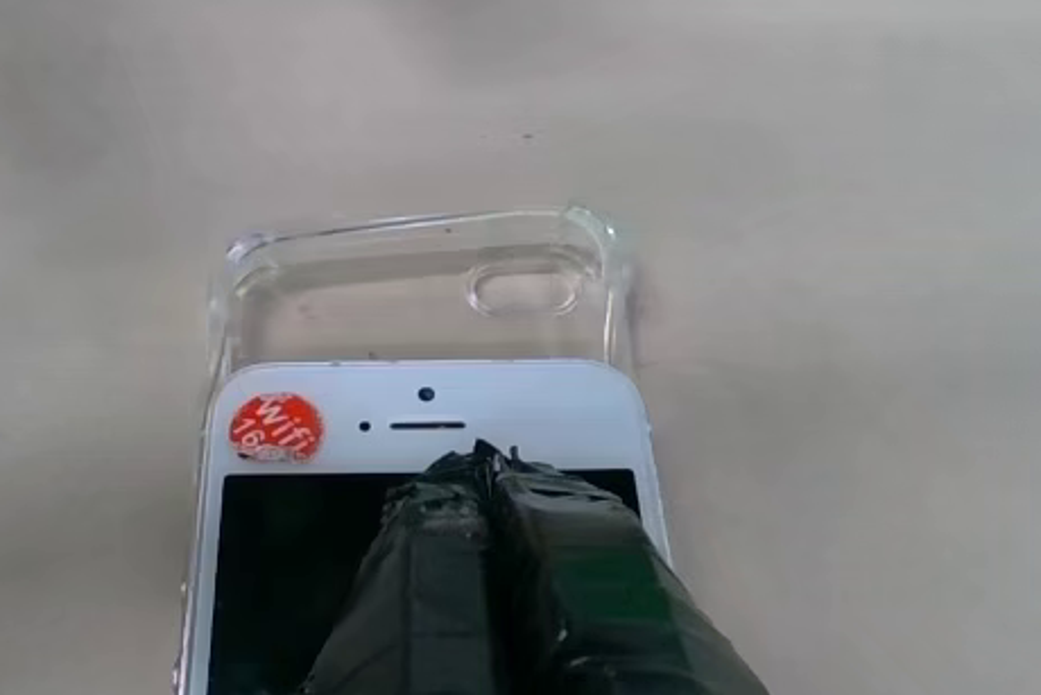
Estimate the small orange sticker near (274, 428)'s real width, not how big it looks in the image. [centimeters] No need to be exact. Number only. 1
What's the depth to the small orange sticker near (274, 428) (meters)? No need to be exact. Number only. 0.11
